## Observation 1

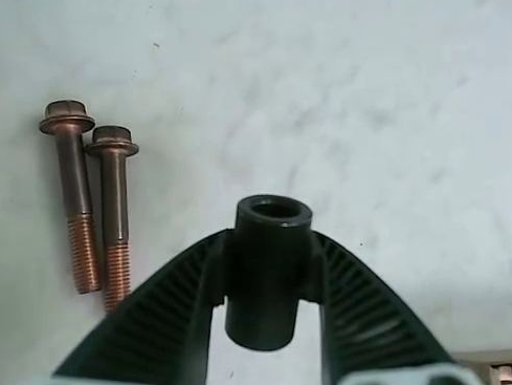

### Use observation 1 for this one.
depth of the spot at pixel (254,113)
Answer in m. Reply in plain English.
In camera coordinates, the spot at pixel (254,113) has a depth of 0.238 meters.

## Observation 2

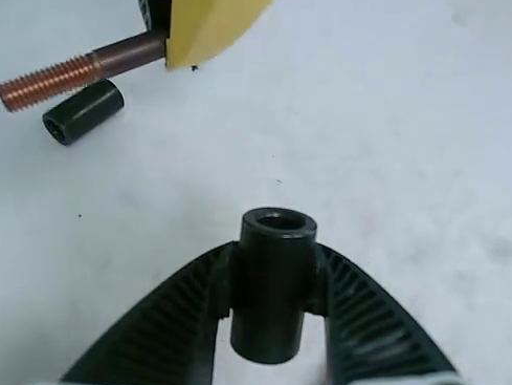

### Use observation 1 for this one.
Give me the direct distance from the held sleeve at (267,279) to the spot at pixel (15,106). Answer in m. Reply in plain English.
A string stretched from the held sleeve at (267,279) to the spot at pixel (15,106) would measure 0.153 meters.

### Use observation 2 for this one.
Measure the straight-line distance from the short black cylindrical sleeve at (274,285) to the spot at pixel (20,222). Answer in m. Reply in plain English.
The distance from the short black cylindrical sleeve at (274,285) to the spot at pixel (20,222) is 0.142 meters.

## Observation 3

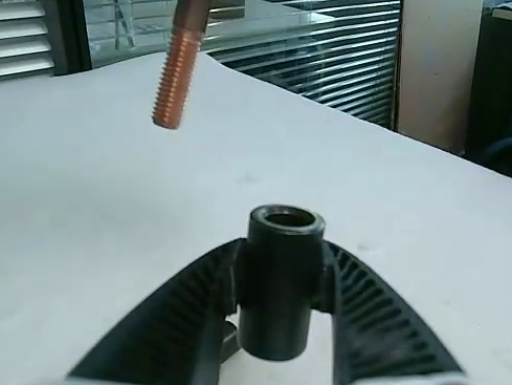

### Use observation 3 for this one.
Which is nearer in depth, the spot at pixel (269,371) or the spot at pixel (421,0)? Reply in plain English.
For the spot at pixel (269,371) versus the spot at pixel (421,0), closer to the camera is the spot at pixel (269,371).

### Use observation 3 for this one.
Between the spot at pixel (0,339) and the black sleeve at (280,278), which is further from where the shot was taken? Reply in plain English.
Given the black sleeve at (280,278) and the spot at pixel (0,339), the farther one from the lens is the spot at pixel (0,339).

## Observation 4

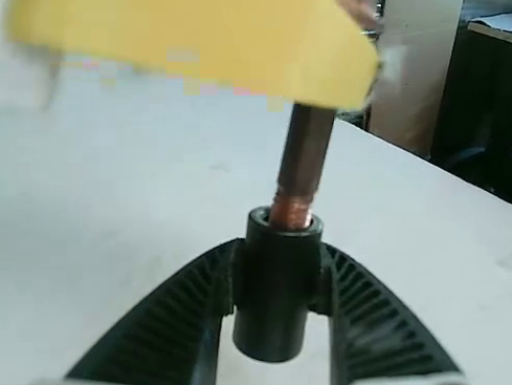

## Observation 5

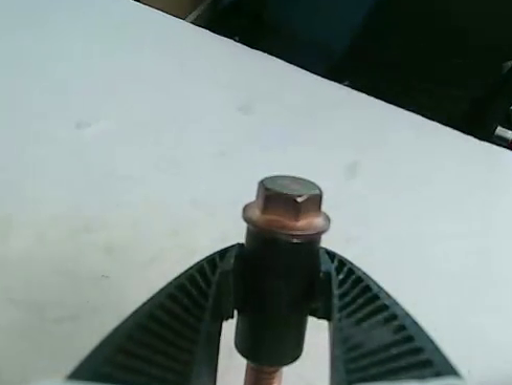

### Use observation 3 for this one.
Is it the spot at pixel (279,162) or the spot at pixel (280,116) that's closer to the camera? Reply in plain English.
Out of the spot at pixel (279,162) and the spot at pixel (280,116), closest to the camera is the spot at pixel (279,162).

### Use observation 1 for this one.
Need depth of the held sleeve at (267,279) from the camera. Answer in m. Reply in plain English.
The held sleeve at (267,279) sits 0.123 meters from the camera.

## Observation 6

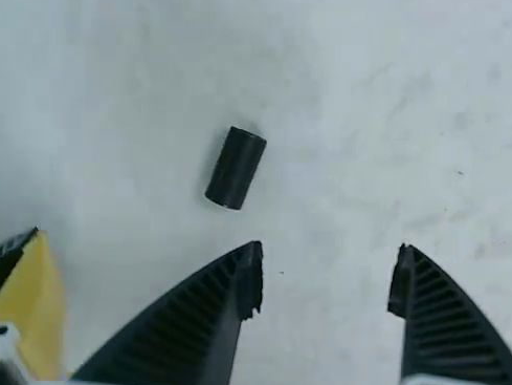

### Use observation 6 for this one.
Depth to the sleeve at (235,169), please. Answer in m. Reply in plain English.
The sleeve at (235,169) sits 0.218 meters from the camera.

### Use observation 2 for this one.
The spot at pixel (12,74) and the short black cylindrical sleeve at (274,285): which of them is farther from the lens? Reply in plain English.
Of the spot at pixel (12,74) and the short black cylindrical sleeve at (274,285), the one with the larger depth is the spot at pixel (12,74).

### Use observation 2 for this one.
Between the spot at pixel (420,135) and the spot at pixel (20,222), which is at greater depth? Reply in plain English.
Of the spot at pixel (420,135) and the spot at pixel (20,222), the one sitting further away is the spot at pixel (420,135).

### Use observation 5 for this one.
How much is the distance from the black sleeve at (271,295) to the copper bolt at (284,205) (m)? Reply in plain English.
The 3D distance between the black sleeve at (271,295) and the copper bolt at (284,205) comes to 0.024 meters.

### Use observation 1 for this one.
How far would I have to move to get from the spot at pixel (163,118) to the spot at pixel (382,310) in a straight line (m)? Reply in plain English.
The spot at pixel (163,118) and the spot at pixel (382,310) are 0.158 meters apart.

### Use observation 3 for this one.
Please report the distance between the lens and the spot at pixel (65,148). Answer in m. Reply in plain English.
The distance between the lens and the spot at pixel (65,148) is 0.475 meters.

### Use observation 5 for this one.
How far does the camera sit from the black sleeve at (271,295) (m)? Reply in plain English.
The range from the camera to the black sleeve at (271,295) is 0.124 meters.

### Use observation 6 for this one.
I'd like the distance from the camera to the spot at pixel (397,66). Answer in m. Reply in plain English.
The depth at the spot at pixel (397,66) is 0.210 meters.

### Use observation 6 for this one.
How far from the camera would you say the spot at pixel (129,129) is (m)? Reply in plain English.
The distance from the camera to the spot at pixel (129,129) is 0.243 meters.

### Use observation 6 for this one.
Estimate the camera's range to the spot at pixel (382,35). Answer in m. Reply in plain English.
Relative to the camera, the spot at pixel (382,35) sits at a depth of 0.211 meters.

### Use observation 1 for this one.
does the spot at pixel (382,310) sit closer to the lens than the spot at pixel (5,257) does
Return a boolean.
true

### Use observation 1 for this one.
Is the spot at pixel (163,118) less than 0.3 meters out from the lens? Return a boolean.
true

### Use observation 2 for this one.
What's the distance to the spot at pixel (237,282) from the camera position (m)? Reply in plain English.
The photo places the spot at pixel (237,282) at a depth of 0.128 meters.

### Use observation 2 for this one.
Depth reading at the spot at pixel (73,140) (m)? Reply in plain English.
The estimated depth of the spot at pixel (73,140) from the camera is 0.230 meters.

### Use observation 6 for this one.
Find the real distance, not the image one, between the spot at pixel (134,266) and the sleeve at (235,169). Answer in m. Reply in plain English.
The spot at pixel (134,266) and the sleeve at (235,169) sit about 0.078 meters from each other.

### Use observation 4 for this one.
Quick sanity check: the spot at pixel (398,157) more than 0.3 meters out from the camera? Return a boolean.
true

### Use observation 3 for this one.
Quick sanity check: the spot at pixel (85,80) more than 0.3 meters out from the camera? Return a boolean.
true

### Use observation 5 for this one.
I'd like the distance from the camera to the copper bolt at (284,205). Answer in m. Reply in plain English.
The camera's distance to the copper bolt at (284,205) comes out to 0.120 meters.

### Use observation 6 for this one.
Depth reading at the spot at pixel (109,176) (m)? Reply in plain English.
The range from the camera to the spot at pixel (109,176) is 0.248 meters.

